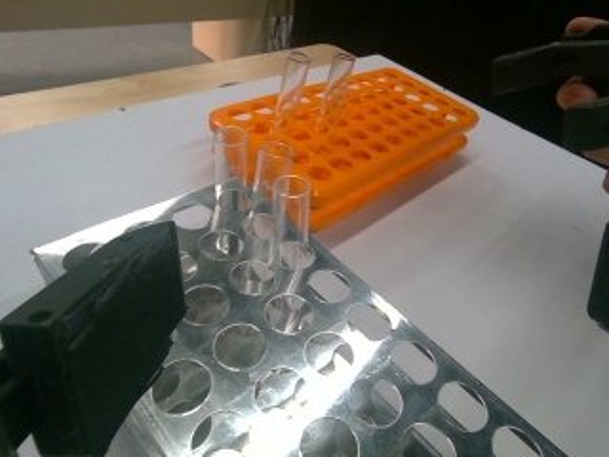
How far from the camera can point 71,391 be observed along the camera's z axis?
0.195 feet

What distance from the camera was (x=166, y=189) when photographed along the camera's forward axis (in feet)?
1.07

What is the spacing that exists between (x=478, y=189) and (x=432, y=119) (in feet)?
0.27

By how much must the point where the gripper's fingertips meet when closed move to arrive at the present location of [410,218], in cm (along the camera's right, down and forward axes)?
(7.0, -1.1, 23.3)

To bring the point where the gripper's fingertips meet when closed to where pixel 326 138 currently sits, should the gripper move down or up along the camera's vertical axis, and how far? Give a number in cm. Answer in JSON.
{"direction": "up", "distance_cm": 7.2}

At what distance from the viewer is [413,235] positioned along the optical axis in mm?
327

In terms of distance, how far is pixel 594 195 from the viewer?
415 mm

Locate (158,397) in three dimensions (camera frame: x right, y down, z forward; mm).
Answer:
(-46, 54, 137)

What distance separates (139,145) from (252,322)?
25.7 cm

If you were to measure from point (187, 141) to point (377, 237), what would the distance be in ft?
0.62

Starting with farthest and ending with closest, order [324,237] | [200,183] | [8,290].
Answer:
[200,183], [324,237], [8,290]

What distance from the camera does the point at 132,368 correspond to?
72 mm

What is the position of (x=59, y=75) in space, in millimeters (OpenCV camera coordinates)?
(-1019, -644, 1824)

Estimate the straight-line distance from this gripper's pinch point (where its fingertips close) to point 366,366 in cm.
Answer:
6.6

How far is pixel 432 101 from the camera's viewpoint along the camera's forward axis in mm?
410

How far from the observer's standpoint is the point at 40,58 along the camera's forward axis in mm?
1916

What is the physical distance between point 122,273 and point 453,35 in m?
1.29

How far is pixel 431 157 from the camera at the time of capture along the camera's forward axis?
14.71 inches

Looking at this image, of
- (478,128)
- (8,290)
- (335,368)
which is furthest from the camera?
(478,128)

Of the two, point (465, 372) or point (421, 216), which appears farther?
point (421, 216)

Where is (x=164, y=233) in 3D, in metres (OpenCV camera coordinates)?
(-0.026, 0.001, 0.082)

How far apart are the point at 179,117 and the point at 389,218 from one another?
223mm

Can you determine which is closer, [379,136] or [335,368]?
[335,368]

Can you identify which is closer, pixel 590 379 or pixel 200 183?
pixel 590 379

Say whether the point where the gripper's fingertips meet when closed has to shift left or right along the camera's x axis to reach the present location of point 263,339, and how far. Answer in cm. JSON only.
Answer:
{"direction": "left", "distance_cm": 3.5}

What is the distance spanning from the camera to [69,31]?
2.17 metres

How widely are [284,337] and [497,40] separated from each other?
1.16 meters
